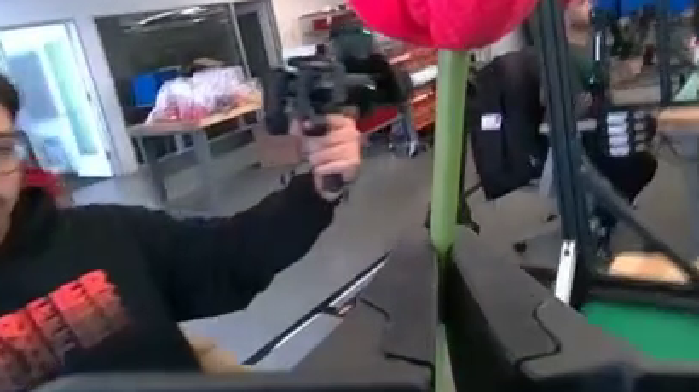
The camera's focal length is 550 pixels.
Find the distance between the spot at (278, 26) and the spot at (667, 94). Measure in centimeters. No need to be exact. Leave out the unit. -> 422
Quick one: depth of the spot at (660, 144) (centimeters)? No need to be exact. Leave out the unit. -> 228
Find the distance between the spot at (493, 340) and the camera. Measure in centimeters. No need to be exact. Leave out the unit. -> 7
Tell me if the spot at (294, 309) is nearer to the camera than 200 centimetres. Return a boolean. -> false
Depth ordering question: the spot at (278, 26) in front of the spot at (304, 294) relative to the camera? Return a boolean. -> false
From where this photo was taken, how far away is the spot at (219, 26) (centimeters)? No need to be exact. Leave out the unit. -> 542
